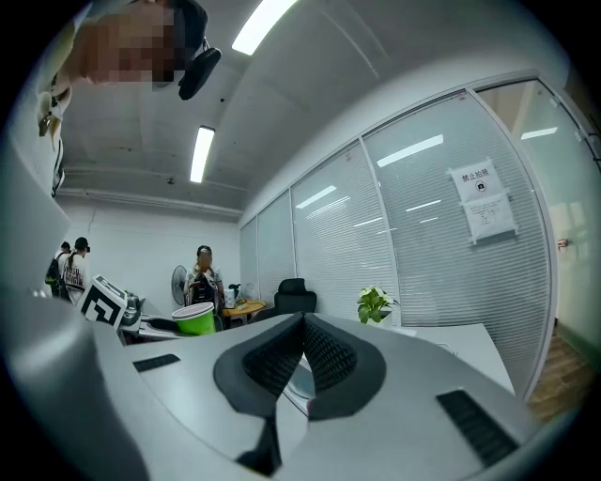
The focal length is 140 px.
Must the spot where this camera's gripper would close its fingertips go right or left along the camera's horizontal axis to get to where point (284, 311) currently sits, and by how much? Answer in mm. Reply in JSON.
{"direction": "left", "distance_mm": 197}

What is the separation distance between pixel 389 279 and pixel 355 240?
0.431 metres

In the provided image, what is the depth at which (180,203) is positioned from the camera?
8.744ft

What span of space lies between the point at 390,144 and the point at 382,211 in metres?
0.632

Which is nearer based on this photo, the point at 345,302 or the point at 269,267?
the point at 345,302

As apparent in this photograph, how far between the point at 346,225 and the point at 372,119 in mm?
1153

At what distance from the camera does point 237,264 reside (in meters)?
3.542

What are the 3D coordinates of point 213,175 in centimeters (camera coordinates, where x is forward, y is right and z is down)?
(320.7, -233.2, -173.5)

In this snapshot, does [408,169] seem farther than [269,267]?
No

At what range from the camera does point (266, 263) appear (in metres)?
2.404

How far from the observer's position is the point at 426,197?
78.5 centimetres

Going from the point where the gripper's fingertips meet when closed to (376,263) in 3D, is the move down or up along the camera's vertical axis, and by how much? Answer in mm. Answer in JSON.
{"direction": "down", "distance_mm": 131}

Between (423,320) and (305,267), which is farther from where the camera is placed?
(305,267)

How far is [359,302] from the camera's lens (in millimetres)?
368

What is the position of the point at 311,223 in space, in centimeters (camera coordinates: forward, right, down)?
(165.0, 11.4, -20.5)

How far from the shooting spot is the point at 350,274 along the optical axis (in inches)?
47.76

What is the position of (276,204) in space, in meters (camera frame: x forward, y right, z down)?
(2.302, -0.418, -0.606)

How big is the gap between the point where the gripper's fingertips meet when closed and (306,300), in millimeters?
1447

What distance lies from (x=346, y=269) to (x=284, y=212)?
128.9 centimetres

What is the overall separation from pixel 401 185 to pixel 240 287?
3.718m

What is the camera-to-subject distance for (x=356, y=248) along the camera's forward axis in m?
1.198

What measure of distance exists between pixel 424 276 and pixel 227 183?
14.874 feet

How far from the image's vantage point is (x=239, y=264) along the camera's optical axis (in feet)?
11.704

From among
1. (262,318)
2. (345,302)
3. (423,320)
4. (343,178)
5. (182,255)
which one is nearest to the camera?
(423,320)

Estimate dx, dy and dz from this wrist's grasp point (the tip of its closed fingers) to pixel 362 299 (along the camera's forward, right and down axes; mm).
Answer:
(249, 176, 109)

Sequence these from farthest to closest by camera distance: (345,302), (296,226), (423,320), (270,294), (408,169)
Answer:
(270,294), (296,226), (345,302), (408,169), (423,320)

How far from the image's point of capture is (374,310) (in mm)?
312
